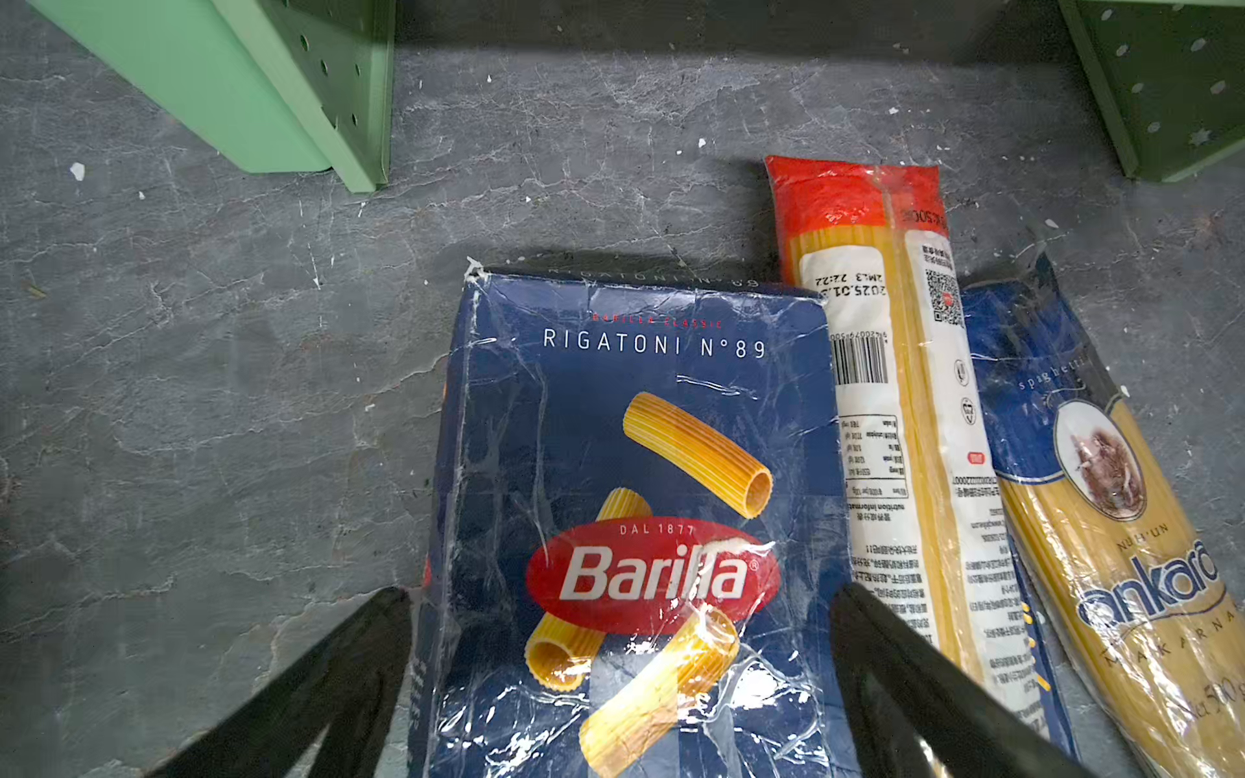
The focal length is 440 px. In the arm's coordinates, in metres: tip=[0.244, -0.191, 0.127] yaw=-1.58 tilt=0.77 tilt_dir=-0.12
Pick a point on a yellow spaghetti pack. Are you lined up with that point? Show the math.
Yellow spaghetti pack: at (1122, 563)
Spot straight below the gripper: (599, 582)
Offset right in the image ~ 0.252 m
Offset up in the image ~ -0.003 m
Image right, in the arm's axes = (cos(yaw), sin(yaw)) = (cos(-1.58), sin(-1.58)) = (-0.009, -1.000)
Image up, in the arm's axes = (-sin(yaw), cos(yaw)) = (1.000, -0.009)
Move = offset right * image right + offset up * image up = 0.252 * (-0.009, -1.000) + (-0.003) * (1.000, -0.009) = (-0.005, -0.252) m
Target = tip + move = (0.244, -0.191) + (-0.005, -0.252) = (0.239, -0.443) m
Length of the move = sqrt((-0.005)**2 + (-0.252)**2) = 0.252 m
Lined up (within 0.02 m)? 0.252 >= 0.02, so no
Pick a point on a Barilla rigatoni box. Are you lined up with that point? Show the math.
Barilla rigatoni box: at (642, 557)
Spot straight below the gripper: (599, 582)
Offset right in the image ~ 0.015 m
Offset up in the image ~ 0.007 m
Image right, in the arm's axes = (cos(yaw), sin(yaw)) = (cos(-1.58), sin(-1.58)) = (-0.009, -1.000)
Image up, in the arm's axes = (-sin(yaw), cos(yaw)) = (1.000, -0.009)
Move = offset right * image right + offset up * image up = 0.015 * (-0.009, -1.000) + 0.007 * (1.000, -0.009) = (0.007, -0.015) m
Target = tip + move = (0.244, -0.191) + (0.007, -0.015) = (0.251, -0.206) m
Length of the move = sqrt(0.007**2 + (-0.015)**2) = 0.017 m
Lined up (within 0.02 m)? 0.017 < 0.02, so yes
